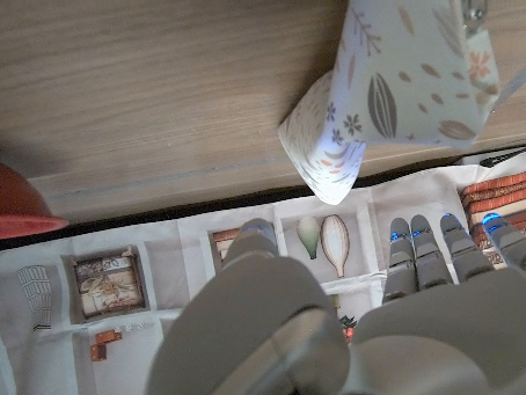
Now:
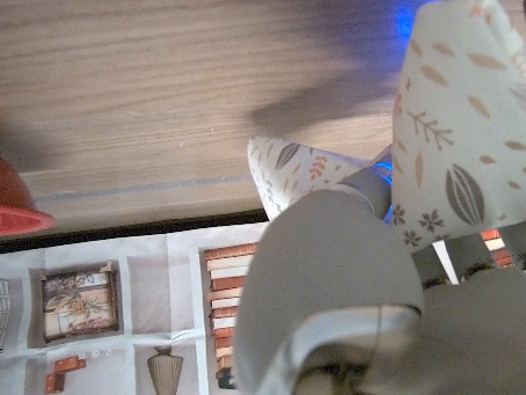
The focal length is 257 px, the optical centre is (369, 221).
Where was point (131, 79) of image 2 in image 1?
[107, 97]
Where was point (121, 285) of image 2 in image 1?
[142, 267]
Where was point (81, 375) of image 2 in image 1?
[119, 345]
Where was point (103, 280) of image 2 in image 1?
[126, 264]
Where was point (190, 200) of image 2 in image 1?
[192, 189]
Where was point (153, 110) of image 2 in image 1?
[134, 119]
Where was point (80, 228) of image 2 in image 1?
[99, 218]
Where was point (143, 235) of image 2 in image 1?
[156, 221]
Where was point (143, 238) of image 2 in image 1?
[155, 224]
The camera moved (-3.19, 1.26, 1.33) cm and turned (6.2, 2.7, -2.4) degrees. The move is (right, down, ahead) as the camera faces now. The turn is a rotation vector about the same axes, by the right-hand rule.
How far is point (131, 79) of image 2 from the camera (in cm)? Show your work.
Same point in image 1: (107, 97)
Lens distortion: small, but non-square pixels can throw off triangulation
Depth ≈ 13.8 cm
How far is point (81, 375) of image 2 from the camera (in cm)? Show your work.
Same point in image 1: (119, 345)
Lens distortion: small, but non-square pixels can throw off triangulation
Depth ≈ 49.7 cm
